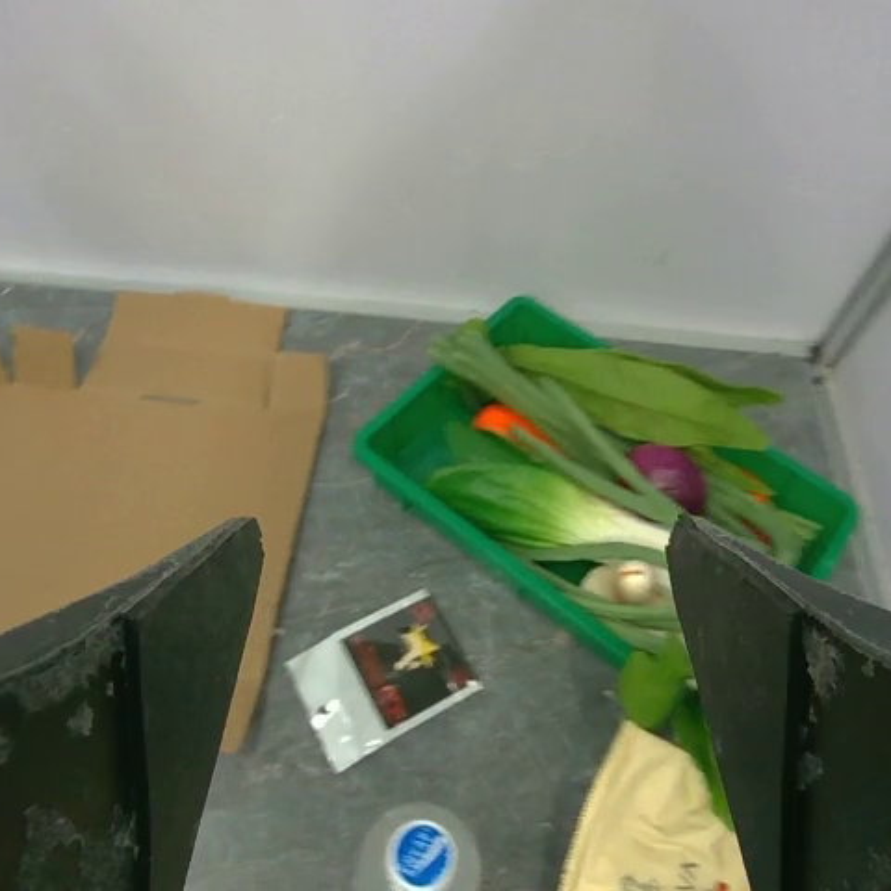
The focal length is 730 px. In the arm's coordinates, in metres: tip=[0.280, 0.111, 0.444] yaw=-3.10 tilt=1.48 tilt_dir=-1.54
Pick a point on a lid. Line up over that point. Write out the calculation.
Lid: at (420, 858)
Going straight down, the gripper lands at: (433, 820)
Error right in the picture ≈ -0.008 m
Error up in the picture ≈ -0.041 m
Picture right, in the arm's axes = (cos(yaw), sin(yaw)) = (cos(-3.10), sin(-3.10)) = (-0.999, -0.042)
Picture up, in the arm's axes = (-sin(yaw), cos(yaw)) = (0.042, -0.999)
Move = error right · picture right + error up · picture up = -0.008 · (-0.999, -0.042) + (-0.041) · (0.042, -0.999) = (0.006, 0.041) m
Target = tip + move = (0.280, 0.111) + (0.006, 0.041) = (0.286, 0.152) m
Length of the move = √(0.006² + 0.041²) = 0.041 m
Lined up to begin with (within 0.02 m)? 0.041 ≥ 0.02, so no
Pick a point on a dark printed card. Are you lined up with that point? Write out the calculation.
Dark printed card: at (411, 663)
Going straight down, the gripper lands at: (433, 820)
Error right in the picture ≈ -0.018 m
Error up in the picture ≈ 0.110 m
Picture right, in the arm's axes = (cos(yaw), sin(yaw)) = (cos(-3.10), sin(-3.10)) = (-0.999, -0.042)
Picture up, in the arm's axes = (-sin(yaw), cos(yaw)) = (0.042, -0.999)
Move = error right · picture right + error up · picture up = -0.018 · (-0.999, -0.042) + 0.110 · (0.042, -0.999) = (0.023, -0.109) m
Target = tip + move = (0.280, 0.111) + (0.023, -0.109) = (0.303, 0.002) m
Length of the move = √(0.023² + (-0.109)²) = 0.111 m
Lined up (within 0.02 m)? 0.111 ≥ 0.02, so no
